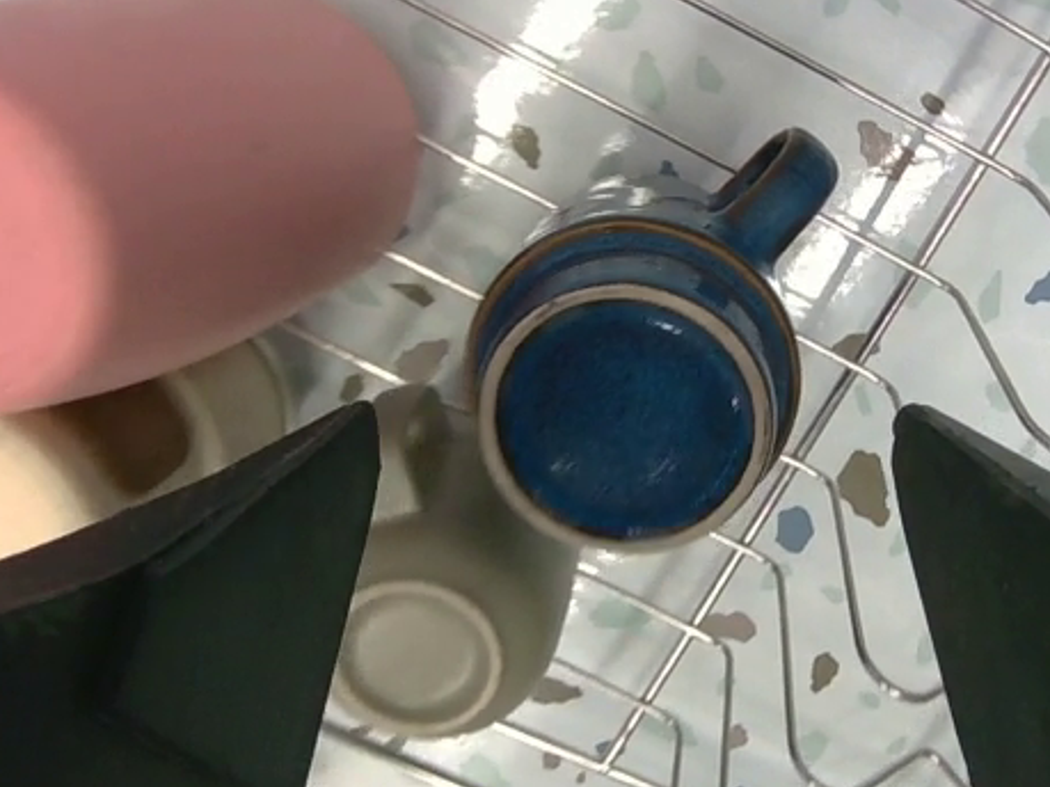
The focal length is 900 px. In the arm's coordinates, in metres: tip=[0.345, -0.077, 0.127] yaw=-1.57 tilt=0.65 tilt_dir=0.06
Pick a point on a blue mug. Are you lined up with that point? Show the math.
Blue mug: at (632, 351)
Spot straight below the gripper: (635, 420)
Gap right in the image ≈ 0.000 m
Gap up in the image ≈ 0.012 m
Image right, in the arm's axes = (cos(yaw), sin(yaw)) = (cos(-1.57), sin(-1.57)) = (0.001, -1.000)
Image up, in the arm's axes = (-sin(yaw), cos(yaw)) = (1.000, 0.001)
Move = gap right × image right + gap up × image up = 0.000 × (0.001, -1.000) + 0.012 × (1.000, 0.001) = (0.012, 0.000) m
Goal = tip + move = (0.345, -0.077) + (0.012, 0.000) = (0.357, -0.077) m
Distance to move = √(0.012² + 0.000²) = 0.012 m
Lined up (within 0.02 m)? 0.012 < 0.02, so yes
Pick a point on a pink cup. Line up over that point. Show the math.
Pink cup: at (145, 168)
Spot straight below the gripper: (635, 420)
Gap right in the image ≈ -0.067 m
Gap up in the image ≈ 0.044 m
Image right, in the arm's axes = (cos(yaw), sin(yaw)) = (cos(-1.57), sin(-1.57)) = (0.001, -1.000)
Image up, in the arm's axes = (-sin(yaw), cos(yaw)) = (1.000, 0.001)
Move = gap right × image right + gap up × image up = -0.067 × (0.001, -1.000) + 0.044 × (1.000, 0.001) = (0.044, 0.067) m
Goal = tip + move = (0.345, -0.077) + (0.044, 0.067) = (0.389, -0.010) m
Distance to move = √(0.044² + 0.067²) = 0.080 m
Already lined up (within 0.02 m)? 0.080 ≥ 0.02, so no
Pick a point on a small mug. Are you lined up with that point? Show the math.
Small mug: at (458, 605)
Spot straight below the gripper: (635, 420)
Gap right in the image ≈ -0.040 m
Gap up in the image ≈ -0.053 m
Image right, in the arm's axes = (cos(yaw), sin(yaw)) = (cos(-1.57), sin(-1.57)) = (0.001, -1.000)
Image up, in the arm's axes = (-sin(yaw), cos(yaw)) = (1.000, 0.001)
Move = gap right × image right + gap up × image up = -0.040 × (0.001, -1.000) + (-0.053) × (1.000, 0.001) = (-0.053, 0.040) m
Goal = tip + move = (0.345, -0.077) + (-0.053, 0.040) = (0.292, -0.037) m
Distance to move = √((-0.053)² + 0.040²) = 0.066 m
Lined up (within 0.02 m)? 0.066 ≥ 0.02, so no
